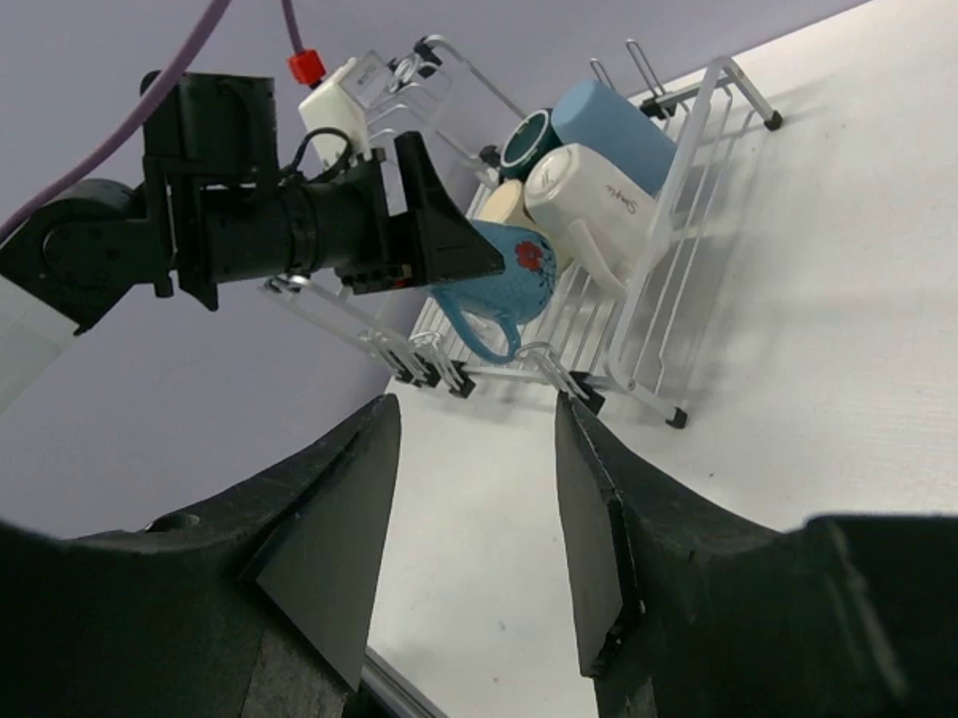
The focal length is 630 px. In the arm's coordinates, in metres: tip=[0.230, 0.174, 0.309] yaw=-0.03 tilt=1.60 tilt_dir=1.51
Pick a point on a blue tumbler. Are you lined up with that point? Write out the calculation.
Blue tumbler: at (612, 131)
Spot straight below the gripper: (942, 665)
Gap right in the image ~ -0.043 m
Gap up in the image ~ 0.406 m
Image right, in the arm's axes = (cos(yaw), sin(yaw)) = (cos(-0.03), sin(-0.03)) = (1.000, -0.030)
Image up, in the arm's axes = (-sin(yaw), cos(yaw)) = (0.030, 1.000)
Move = gap right * image right + gap up * image up = -0.043 * (1.000, -0.030) + 0.406 * (0.030, 1.000) = (-0.031, 0.407) m
New position = tip + move = (0.230, 0.174) + (-0.031, 0.407) = (0.199, 0.581) m
Length of the move = sqrt((-0.031)**2 + 0.407**2) = 0.408 m
Lined up (within 0.02 m)? 0.408 >= 0.02, so no
